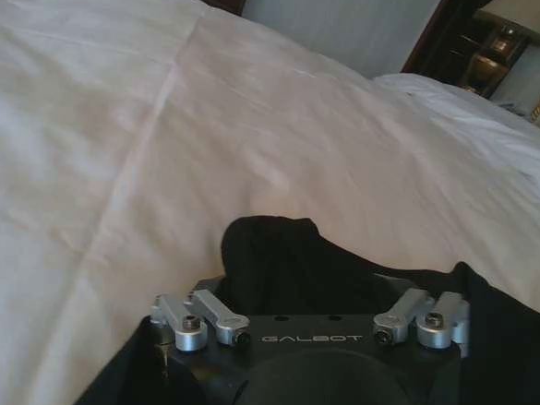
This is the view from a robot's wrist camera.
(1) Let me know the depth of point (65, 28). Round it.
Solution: The camera is separated from point (65, 28) by 18 in.
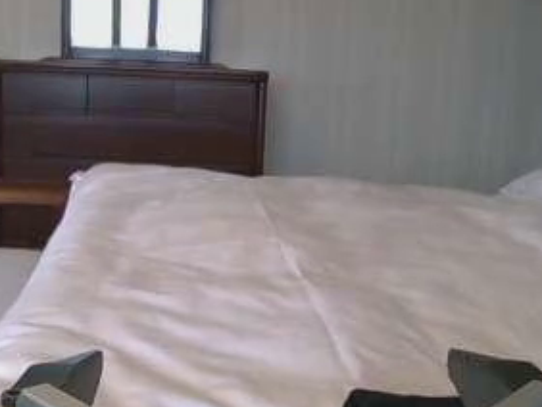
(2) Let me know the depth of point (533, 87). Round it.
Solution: The camera is separated from point (533, 87) by 153 in.
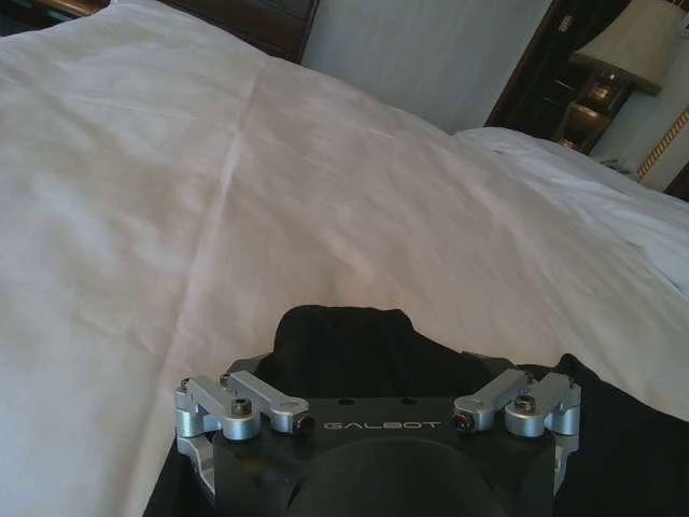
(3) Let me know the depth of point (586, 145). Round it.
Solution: The camera is separated from point (586, 145) by 86 in.
